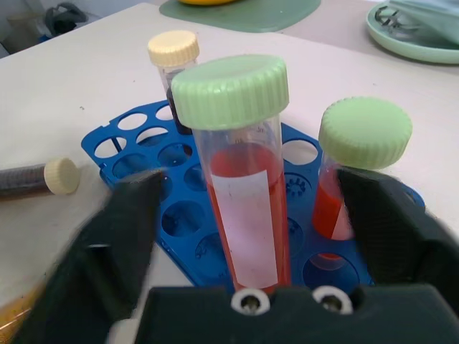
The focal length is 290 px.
### Going by the photo, to move the red tube to where the cream cap located at (64,176) is, would you go right or left?
left

### Does the cream cap located at (64,176) span less than 2 centimetres in width? Return a boolean.
false

### In comparison to the cream cap located at (64,176), how is the red tube placed relative to the camera: farther or closer?
closer

